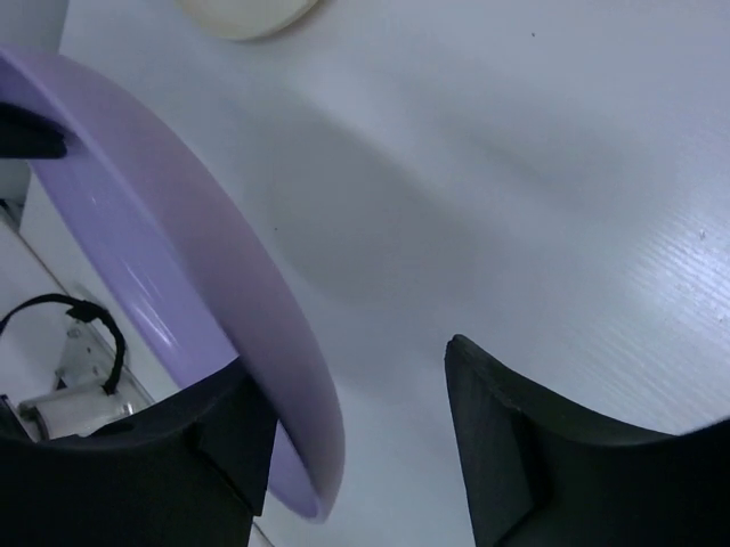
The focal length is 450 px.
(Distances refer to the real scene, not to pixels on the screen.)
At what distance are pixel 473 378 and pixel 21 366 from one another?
657mm

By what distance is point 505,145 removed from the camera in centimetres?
25.3

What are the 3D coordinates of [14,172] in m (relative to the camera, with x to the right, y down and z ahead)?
(-0.472, -0.140, 0.583)

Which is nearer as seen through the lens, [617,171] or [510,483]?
[510,483]

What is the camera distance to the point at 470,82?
25.8 centimetres

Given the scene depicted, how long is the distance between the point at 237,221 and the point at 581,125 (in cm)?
19.9

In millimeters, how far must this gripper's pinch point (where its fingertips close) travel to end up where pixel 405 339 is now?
152

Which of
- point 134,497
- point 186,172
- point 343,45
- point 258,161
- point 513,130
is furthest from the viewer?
point 258,161

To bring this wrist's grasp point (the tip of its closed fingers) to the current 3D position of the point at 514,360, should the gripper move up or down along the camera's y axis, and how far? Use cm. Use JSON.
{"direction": "down", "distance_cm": 2.7}

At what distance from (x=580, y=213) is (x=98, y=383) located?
47.0 centimetres

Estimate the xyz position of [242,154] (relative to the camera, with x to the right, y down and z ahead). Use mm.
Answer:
(-102, -97, 349)

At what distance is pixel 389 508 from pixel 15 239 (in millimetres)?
536

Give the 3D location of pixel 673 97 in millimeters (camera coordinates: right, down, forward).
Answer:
(144, -87, 213)

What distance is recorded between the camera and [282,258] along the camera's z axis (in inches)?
13.44

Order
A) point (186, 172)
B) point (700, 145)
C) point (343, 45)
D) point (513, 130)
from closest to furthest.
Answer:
point (186, 172) < point (700, 145) < point (513, 130) < point (343, 45)

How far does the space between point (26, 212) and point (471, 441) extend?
0.616 m

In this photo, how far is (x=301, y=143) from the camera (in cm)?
32.1

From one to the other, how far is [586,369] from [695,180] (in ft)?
0.357

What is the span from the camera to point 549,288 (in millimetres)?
250

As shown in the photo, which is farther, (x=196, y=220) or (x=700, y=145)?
(x=700, y=145)

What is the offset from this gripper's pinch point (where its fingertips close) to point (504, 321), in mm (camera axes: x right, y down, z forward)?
(80, 4, 115)

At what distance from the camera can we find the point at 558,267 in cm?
24.7

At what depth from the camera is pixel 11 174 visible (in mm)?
584

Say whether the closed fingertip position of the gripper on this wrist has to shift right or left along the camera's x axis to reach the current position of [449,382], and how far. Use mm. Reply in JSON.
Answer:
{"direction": "right", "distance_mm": 28}

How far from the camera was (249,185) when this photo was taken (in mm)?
349

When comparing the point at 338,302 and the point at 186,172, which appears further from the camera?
the point at 338,302

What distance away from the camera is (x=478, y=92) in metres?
0.257
